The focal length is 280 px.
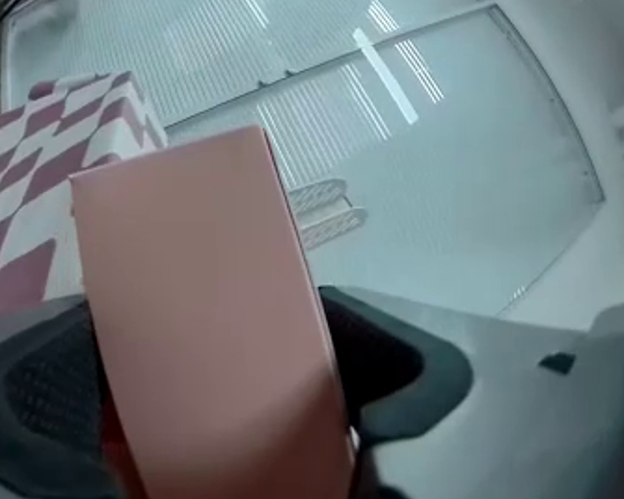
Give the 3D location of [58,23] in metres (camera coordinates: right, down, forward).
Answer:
(-1.133, -1.006, 0.647)

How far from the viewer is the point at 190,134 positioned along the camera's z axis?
807 mm

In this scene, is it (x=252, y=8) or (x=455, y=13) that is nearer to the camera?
(x=252, y=8)

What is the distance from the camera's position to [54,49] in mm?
660

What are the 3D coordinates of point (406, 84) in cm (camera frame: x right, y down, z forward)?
(38.3, -56.7, 93.9)

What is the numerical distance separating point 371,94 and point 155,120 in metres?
0.795

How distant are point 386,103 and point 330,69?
0.232 m

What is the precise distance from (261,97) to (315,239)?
23.20 inches

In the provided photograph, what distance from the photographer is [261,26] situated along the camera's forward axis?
32.61 inches

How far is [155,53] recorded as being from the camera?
29.88 inches

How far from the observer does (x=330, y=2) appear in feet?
2.875

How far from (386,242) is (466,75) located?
754 mm

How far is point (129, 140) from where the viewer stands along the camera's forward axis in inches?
8.99

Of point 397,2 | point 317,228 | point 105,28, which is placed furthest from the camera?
point 397,2

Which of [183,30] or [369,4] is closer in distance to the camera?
[183,30]

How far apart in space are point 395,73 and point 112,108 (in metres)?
1.013

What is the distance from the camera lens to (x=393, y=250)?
933mm

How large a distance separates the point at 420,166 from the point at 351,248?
0.363 meters

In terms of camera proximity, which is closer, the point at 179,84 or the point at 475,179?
the point at 179,84

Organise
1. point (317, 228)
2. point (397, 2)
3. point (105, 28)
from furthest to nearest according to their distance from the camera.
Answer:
1. point (397, 2)
2. point (105, 28)
3. point (317, 228)

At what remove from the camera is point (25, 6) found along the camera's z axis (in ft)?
1.878

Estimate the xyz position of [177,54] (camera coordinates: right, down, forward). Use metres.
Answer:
(-0.464, -0.707, 0.776)

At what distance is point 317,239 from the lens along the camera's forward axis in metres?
0.562
